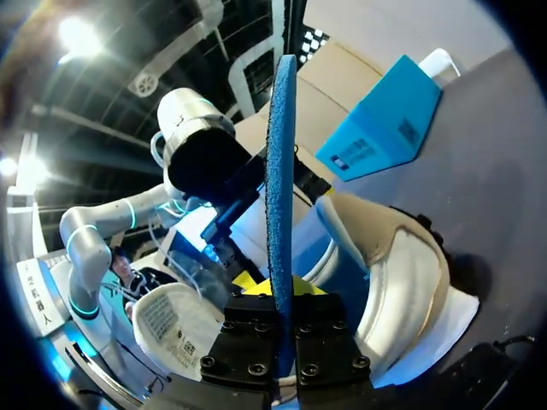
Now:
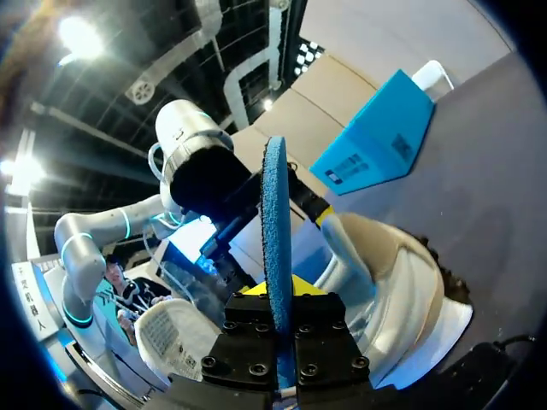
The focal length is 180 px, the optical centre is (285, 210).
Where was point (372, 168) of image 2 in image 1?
[378, 153]
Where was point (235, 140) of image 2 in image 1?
[238, 126]
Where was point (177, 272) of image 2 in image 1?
[184, 261]
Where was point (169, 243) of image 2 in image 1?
[176, 232]
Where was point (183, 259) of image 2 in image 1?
[190, 247]
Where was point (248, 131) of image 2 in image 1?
[253, 119]
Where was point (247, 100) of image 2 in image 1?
[252, 88]
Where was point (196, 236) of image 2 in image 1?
[203, 224]
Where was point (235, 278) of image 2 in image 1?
[235, 262]
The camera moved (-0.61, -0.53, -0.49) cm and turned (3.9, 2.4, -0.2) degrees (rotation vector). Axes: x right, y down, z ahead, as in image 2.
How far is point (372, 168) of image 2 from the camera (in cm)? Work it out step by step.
Match in image 1: (378, 153)
Lens distortion: too large to triangulate
Depth by eye ≈ 34.6 cm
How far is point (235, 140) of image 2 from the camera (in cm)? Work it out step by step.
Match in image 1: (238, 126)
Lens distortion: too large to triangulate
Depth by eye ≈ 196.6 cm
